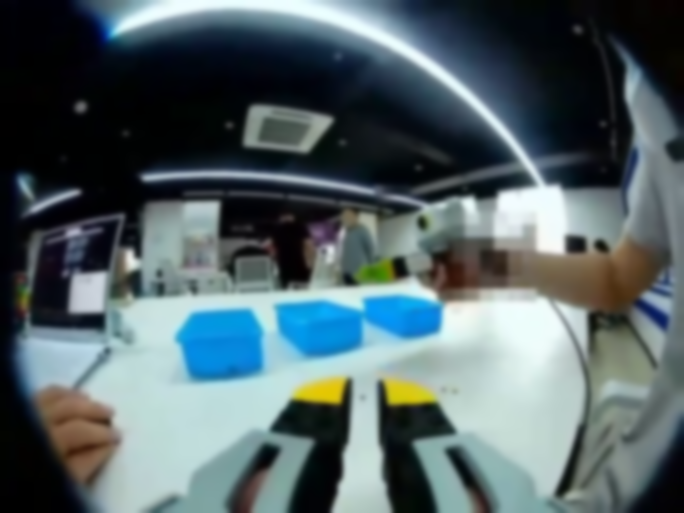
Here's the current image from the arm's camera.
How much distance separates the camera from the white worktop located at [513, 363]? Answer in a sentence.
Judging by eye, the white worktop located at [513, 363] is 24.8 centimetres from the camera.
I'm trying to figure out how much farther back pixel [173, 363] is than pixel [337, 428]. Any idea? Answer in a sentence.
From the camera, pixel [173, 363] is more distant than pixel [337, 428] by 16.0 centimetres.
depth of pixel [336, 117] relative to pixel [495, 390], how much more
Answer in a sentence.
Taking pixel [495, 390] as the reference, pixel [336, 117] is farther away by 191.0 centimetres.
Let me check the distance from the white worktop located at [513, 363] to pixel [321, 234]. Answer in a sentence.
The white worktop located at [513, 363] and pixel [321, 234] sit about 354.0 centimetres from each other.
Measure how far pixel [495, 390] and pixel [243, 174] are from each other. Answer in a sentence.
distance from pixel [495, 390] to pixel [243, 174] is roughly 404.4 centimetres
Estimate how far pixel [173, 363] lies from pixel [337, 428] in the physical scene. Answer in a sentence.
The Euclidean distance from pixel [337, 428] to pixel [173, 363] measures 31.2 centimetres.
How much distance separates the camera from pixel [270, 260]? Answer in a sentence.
The estimated depth of pixel [270, 260] from the camera is 263.5 centimetres.
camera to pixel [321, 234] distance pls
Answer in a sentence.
In this image, the depth of pixel [321, 234] is roughly 359.3 centimetres.
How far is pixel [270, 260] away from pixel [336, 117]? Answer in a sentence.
The real-world distance between pixel [270, 260] and pixel [336, 117] is approximately 190.4 centimetres.
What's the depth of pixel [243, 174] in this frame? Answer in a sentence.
The estimated depth of pixel [243, 174] from the camera is 313.6 centimetres.
